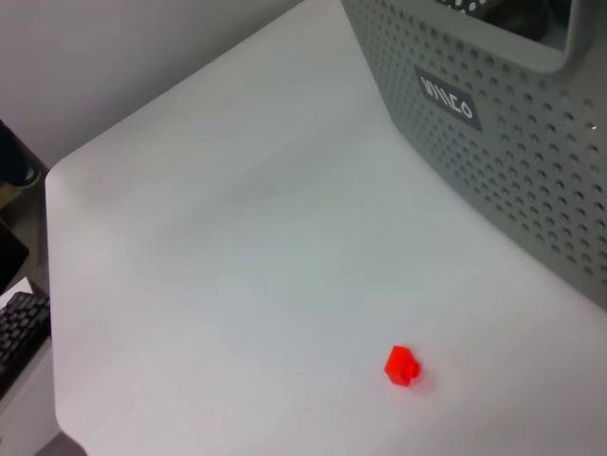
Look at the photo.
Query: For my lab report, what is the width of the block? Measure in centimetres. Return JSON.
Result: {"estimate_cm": 1.8}
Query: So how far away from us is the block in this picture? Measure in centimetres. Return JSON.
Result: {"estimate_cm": 30.5}
